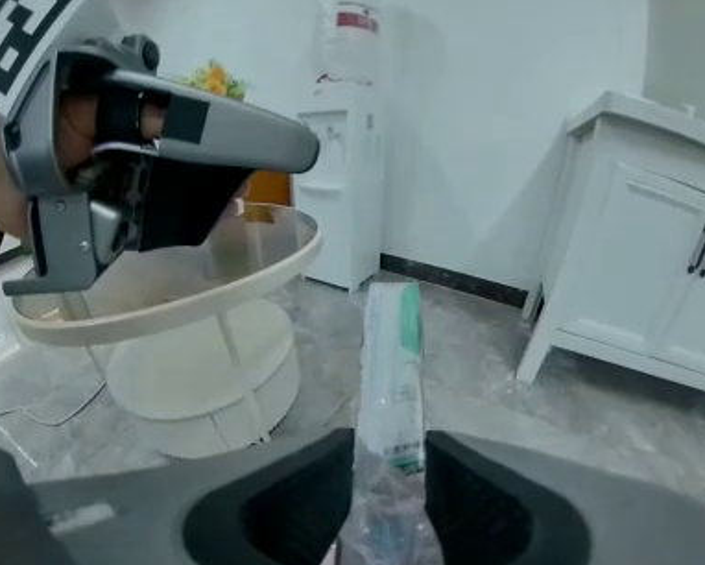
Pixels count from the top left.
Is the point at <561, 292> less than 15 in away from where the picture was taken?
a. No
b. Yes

a. No

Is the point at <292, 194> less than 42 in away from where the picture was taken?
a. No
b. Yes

a. No

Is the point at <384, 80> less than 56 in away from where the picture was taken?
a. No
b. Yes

b. Yes

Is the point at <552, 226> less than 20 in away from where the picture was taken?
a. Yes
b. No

b. No

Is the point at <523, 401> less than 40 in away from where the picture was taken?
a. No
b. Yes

b. Yes

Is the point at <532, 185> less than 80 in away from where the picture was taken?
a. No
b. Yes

b. Yes

